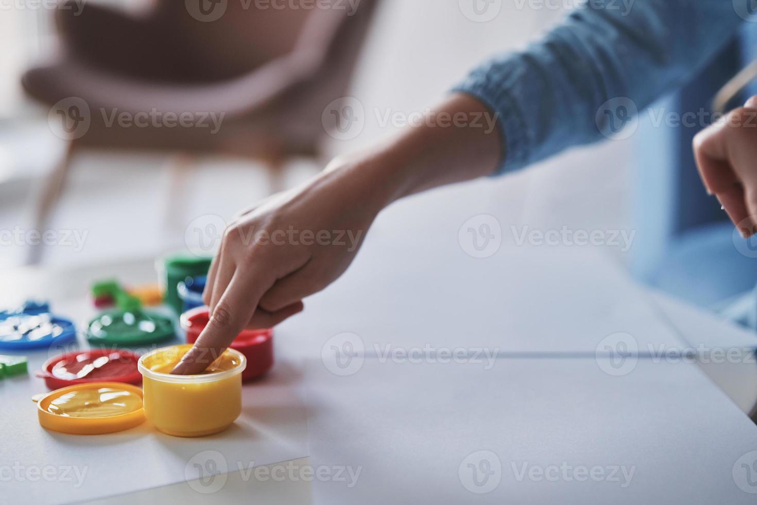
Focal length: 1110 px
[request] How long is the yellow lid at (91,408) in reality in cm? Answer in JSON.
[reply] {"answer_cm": 5.0}
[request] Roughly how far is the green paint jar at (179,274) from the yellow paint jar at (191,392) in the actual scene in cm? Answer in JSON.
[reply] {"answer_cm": 17.2}
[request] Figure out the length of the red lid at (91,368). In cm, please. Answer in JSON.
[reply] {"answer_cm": 5.2}
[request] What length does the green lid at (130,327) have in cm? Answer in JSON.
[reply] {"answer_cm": 5.0}
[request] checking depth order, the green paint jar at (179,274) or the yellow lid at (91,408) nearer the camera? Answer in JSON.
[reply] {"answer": "yellow lid"}
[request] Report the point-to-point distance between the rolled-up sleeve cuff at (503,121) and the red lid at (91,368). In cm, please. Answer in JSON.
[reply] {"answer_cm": 27.2}
